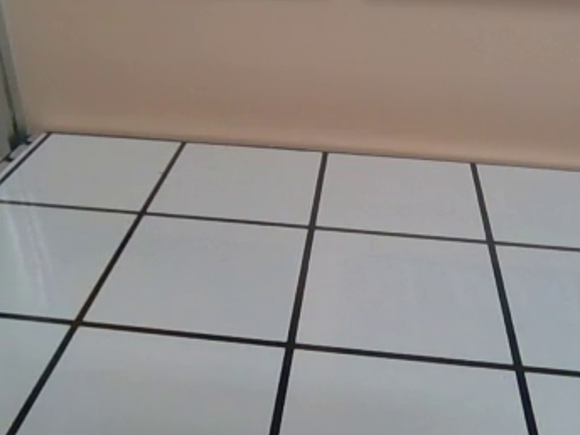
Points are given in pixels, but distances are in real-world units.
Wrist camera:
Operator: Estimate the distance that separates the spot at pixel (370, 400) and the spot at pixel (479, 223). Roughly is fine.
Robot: They're about 16 cm apart.
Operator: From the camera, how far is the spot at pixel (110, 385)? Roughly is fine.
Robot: Approximately 27 cm.
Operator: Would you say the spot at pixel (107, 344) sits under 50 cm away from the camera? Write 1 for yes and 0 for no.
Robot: 1
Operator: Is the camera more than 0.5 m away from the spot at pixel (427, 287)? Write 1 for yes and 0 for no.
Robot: 0
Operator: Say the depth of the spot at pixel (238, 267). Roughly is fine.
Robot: I'd say 35 cm.
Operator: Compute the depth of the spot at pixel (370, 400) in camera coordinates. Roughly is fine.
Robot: It's roughly 27 cm from the lens.
